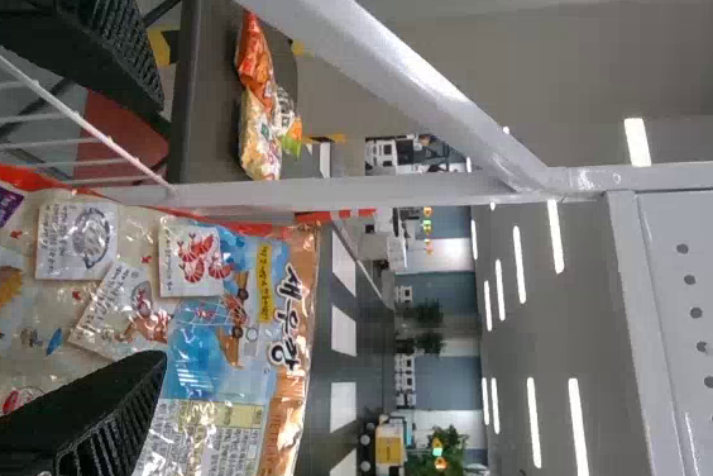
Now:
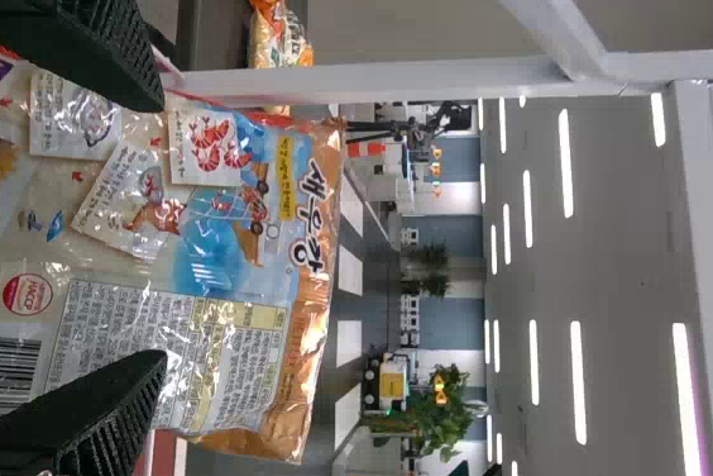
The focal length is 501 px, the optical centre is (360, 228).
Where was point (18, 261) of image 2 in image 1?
[19, 375]
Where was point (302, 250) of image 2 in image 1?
[279, 350]
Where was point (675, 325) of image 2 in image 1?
hidden
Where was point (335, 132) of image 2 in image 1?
[310, 235]
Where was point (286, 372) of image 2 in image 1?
[264, 467]
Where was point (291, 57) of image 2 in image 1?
[280, 130]
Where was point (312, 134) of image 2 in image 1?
[289, 240]
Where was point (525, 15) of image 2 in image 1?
[466, 150]
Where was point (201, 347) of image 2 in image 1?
[184, 447]
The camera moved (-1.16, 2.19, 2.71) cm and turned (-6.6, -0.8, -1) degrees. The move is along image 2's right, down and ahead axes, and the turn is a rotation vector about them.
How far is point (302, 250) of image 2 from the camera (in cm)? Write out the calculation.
Match in image 1: (279, 350)
Lens distortion: small
Corrected for the turn = (279, 350) rotated by (6.6, 0.8, 1) degrees = (286, 289)
Parallax in y = 289 − 250 = 39 px
Pixels from centre = 289 − 228 = 61 px
Depth = (focal length × move down − pixels from centre × move ahead) ÷ parallax = (501 × 2.19 − 61 × 2.71) ÷ 39 = (1097.19 − 165.31) ÷ 39 = 931.88 ÷ 39 = 23.9 cm
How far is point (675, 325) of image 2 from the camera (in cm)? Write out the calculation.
Match in image 1: hidden, so can't triangulate
Depth by eye ≈ 281.0 cm
